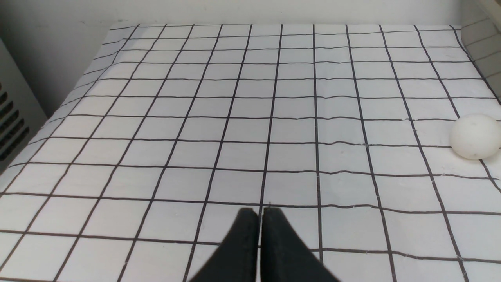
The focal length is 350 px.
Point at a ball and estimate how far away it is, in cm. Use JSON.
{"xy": [474, 136], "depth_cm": 29.3}
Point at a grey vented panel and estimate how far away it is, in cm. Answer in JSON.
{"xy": [11, 118], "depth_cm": 60.7}
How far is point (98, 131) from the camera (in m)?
0.359
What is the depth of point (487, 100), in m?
0.359
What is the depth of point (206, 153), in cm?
32.7
